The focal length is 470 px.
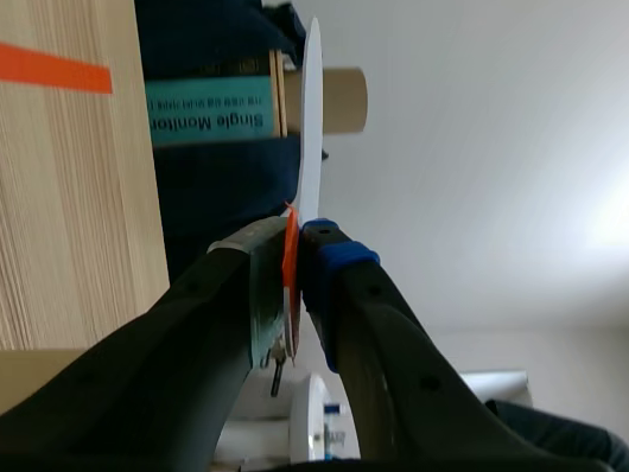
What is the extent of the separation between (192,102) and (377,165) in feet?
2.848

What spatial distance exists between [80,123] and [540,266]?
1.838 meters

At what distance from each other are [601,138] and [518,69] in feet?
1.198

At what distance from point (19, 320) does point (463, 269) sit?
176.3 centimetres

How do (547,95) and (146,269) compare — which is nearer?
(146,269)

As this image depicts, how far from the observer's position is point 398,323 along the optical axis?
0.079m

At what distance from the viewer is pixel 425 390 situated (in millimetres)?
65

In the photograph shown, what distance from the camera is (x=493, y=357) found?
2.449 meters

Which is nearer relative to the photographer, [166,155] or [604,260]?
[166,155]

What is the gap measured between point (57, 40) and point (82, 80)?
31mm

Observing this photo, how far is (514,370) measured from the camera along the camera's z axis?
240.5cm

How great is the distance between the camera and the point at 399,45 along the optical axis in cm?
96.7

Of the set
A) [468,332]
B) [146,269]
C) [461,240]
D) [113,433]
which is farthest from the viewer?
[468,332]

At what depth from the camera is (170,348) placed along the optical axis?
74mm

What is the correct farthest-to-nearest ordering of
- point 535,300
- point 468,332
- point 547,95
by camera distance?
point 468,332
point 535,300
point 547,95

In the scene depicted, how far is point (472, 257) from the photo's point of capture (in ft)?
5.787

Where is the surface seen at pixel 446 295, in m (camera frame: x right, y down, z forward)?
(0.598, 0.271, 2.075)

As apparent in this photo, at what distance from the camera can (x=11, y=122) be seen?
0.256 meters

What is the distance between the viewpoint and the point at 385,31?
0.941 metres

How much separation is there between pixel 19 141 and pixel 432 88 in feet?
3.140

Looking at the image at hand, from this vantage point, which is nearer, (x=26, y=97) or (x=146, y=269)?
(x=26, y=97)

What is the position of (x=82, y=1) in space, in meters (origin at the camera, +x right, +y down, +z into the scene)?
(-0.161, -0.163, 0.325)

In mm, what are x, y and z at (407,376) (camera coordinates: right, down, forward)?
(14, 21, 67)
